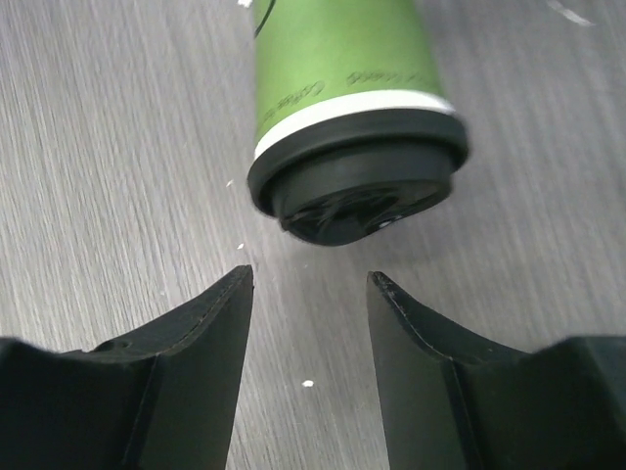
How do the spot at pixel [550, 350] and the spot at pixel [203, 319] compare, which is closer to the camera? the spot at pixel [550, 350]
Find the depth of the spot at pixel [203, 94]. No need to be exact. 210 mm
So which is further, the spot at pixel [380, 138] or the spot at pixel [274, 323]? the spot at pixel [274, 323]
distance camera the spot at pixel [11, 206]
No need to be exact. 213 mm
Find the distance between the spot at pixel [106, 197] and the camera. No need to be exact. 210 mm
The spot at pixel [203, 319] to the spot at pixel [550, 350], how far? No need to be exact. 74 mm
